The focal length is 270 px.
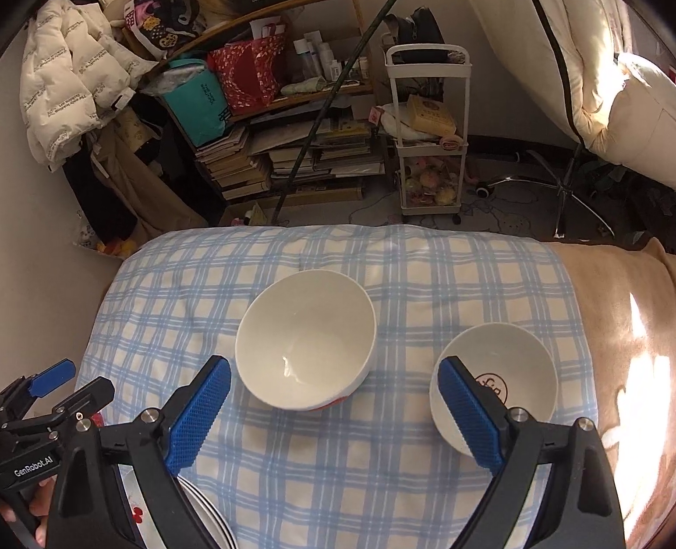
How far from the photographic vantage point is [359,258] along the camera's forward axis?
32.8 centimetres

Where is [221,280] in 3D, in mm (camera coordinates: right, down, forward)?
(-164, 8, 356)

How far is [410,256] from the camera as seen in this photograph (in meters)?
0.317

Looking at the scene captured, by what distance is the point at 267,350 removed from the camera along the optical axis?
0.266 m

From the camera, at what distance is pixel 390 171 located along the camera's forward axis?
92.4 cm

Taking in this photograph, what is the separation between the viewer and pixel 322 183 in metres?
1.014

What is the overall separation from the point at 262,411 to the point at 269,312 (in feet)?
0.353

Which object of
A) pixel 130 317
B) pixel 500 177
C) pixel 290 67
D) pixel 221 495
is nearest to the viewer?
pixel 221 495

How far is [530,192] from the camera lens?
32.90 inches

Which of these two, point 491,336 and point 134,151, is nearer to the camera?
point 491,336

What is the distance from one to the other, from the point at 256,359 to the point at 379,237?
219 millimetres

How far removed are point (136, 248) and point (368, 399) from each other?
3.844 feet

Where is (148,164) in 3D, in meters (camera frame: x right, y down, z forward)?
(-0.745, -0.442, 0.810)

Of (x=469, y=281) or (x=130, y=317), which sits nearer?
(x=469, y=281)

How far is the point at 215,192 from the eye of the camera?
40.77 inches

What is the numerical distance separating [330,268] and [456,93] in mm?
839

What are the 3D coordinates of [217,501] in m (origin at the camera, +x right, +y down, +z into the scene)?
(-0.134, 0.252, 0.199)

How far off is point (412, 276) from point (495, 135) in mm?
1083

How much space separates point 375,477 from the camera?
0.196 m

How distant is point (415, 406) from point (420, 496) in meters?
0.092

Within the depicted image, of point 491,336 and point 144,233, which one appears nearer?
point 491,336

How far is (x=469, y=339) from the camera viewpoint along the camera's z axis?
0.209 m

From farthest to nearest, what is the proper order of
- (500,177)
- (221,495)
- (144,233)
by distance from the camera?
1. (144,233)
2. (500,177)
3. (221,495)
